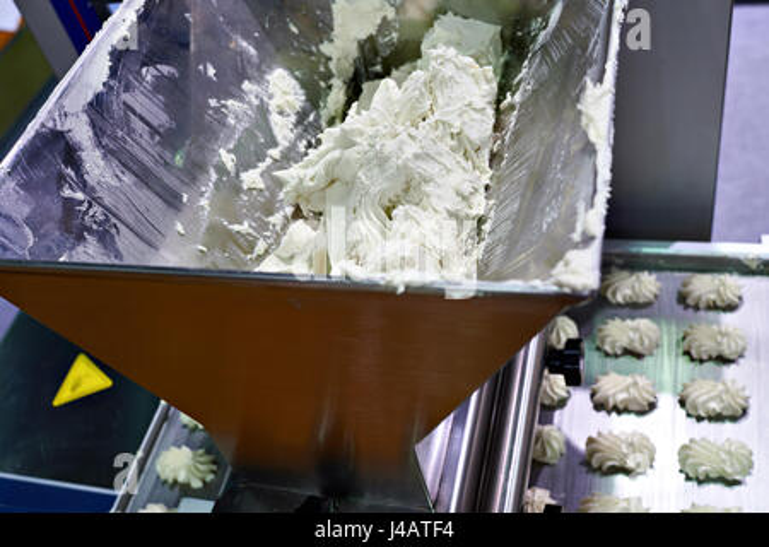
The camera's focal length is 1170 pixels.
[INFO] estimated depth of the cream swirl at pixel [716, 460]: 79 centimeters.
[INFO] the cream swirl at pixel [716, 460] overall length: 5 centimeters.
